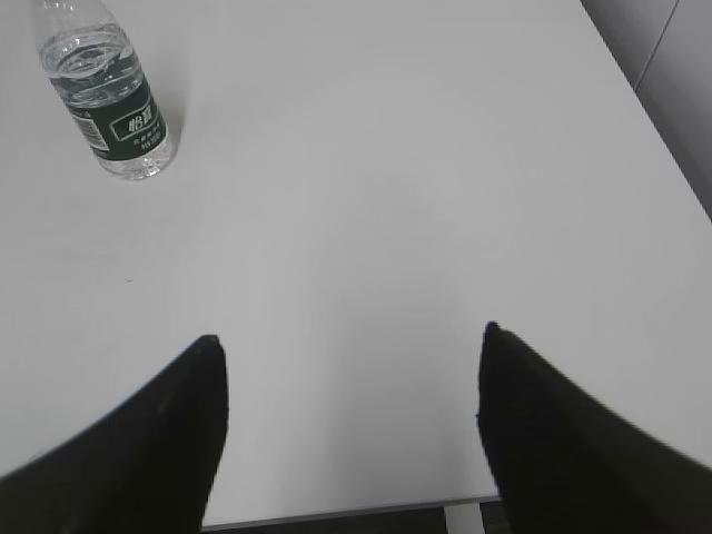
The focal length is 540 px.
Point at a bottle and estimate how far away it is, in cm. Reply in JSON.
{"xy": [108, 100], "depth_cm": 38.1}
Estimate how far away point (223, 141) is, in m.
0.474
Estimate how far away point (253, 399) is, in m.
0.338
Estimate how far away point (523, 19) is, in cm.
57.0
